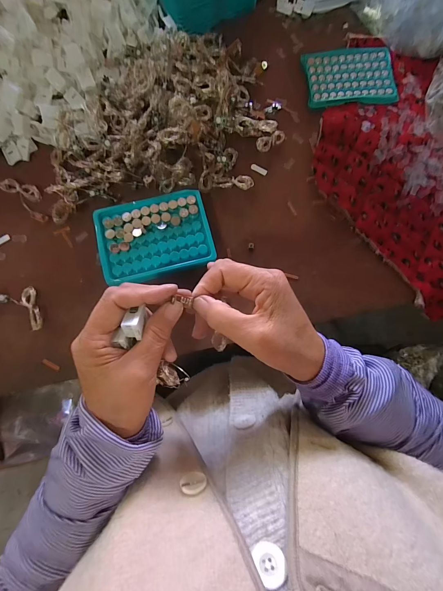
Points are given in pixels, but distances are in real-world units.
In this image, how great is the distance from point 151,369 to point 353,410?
175 mm

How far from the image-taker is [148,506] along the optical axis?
0.750 ft

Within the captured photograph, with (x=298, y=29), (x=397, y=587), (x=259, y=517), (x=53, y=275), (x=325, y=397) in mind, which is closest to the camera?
(x=397, y=587)

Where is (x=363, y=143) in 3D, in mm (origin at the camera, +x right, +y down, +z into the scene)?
(197, -212, 404)

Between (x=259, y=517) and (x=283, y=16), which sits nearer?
(x=259, y=517)

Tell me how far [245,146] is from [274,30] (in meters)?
0.204

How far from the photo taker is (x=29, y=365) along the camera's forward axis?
35.1cm

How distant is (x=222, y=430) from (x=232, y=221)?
260 mm

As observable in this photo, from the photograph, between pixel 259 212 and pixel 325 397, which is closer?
pixel 325 397

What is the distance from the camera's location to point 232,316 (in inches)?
8.97

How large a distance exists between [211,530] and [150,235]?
0.956ft

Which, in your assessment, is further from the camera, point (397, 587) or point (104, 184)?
point (104, 184)

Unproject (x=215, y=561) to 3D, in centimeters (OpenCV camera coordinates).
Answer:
(-0.4, 17.3, 18.9)

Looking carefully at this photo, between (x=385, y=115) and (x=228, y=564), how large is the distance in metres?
0.540

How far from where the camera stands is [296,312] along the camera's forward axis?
238 mm

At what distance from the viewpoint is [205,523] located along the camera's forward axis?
0.212 m

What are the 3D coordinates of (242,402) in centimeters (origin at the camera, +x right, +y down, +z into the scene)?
(2.5, 13.2, 35.7)

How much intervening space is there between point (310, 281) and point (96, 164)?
1.059 ft

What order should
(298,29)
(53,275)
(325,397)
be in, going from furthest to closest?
(298,29) > (53,275) > (325,397)

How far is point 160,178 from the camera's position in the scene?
1.263 ft

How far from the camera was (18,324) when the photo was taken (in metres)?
0.358

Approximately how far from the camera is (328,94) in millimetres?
419

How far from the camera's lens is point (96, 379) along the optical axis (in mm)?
222
